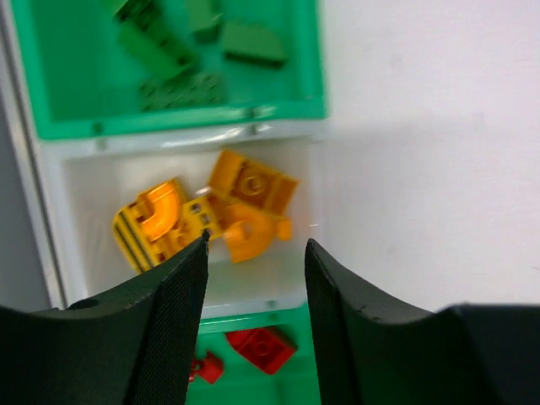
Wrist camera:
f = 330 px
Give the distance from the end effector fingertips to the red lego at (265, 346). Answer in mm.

167

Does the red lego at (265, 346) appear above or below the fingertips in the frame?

below

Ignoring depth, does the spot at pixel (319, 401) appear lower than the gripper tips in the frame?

yes

